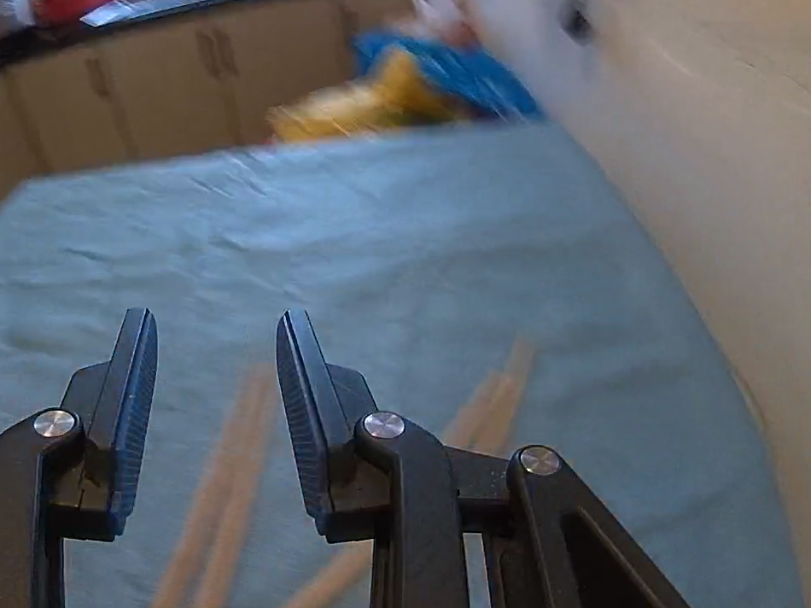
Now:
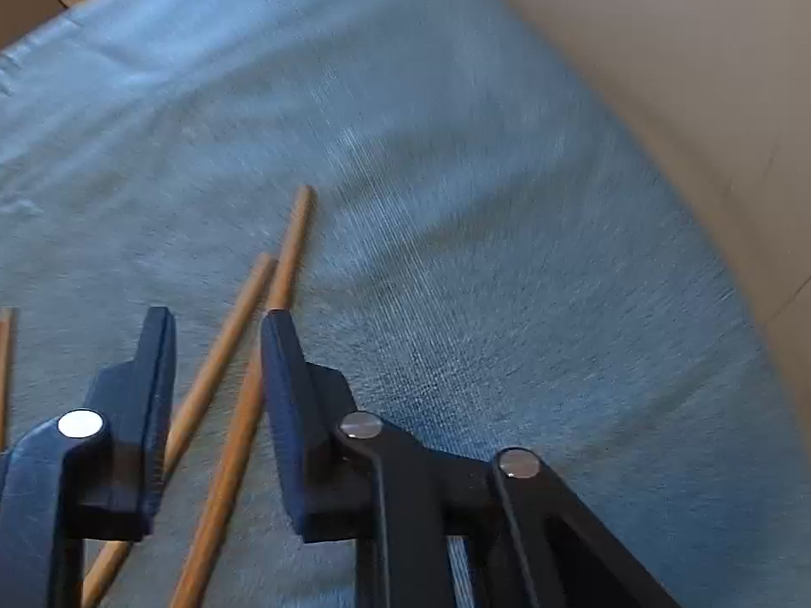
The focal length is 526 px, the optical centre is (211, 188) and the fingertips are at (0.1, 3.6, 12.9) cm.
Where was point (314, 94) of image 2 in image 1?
[532, 279]
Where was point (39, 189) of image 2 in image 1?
[303, 281]
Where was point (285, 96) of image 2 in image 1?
[513, 275]
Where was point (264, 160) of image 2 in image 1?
[497, 313]
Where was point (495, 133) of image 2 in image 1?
[644, 333]
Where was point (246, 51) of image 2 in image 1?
[486, 237]
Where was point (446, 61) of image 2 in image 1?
[620, 282]
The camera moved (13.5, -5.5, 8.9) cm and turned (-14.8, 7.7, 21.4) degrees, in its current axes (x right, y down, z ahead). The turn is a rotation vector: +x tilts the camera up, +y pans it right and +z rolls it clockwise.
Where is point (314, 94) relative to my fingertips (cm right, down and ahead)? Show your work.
In image 1: (532, 279)
Lens distortion: too large to triangulate
Estimated depth ≈ 27.6 cm
Right of the camera ≈ 5.6 cm
Down from the camera ≈ -5.1 cm
From the fingertips = (right, down, depth) − fingertips = (5.6, -5.1, 27.6) − (0.1, 3.6, 12.9) = (5.5, -8.7, 14.7) cm
Is that point where the fingertips would close? no
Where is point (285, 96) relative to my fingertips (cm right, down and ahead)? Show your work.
In image 1: (513, 275)
Lens distortion: too large to triangulate
Estimated depth ≈ 28.6 cm
Right of the camera = (x − centre x) × depth ÷ focal length = (285 − 211) × 28.6 ÷ 526 = 4.0 cm
Down from the camera = (y − centre y) × depth ÷ focal length = (96 − 188) × 28.6 ÷ 526 = -5.0 cm
From the fingertips = (right, down, depth) − fingertips = (4.0, -5.0, 28.6) − (0.1, 3.6, 12.9) = (3.9, -8.6, 15.7) cm
Is that point where the fingertips would close? no
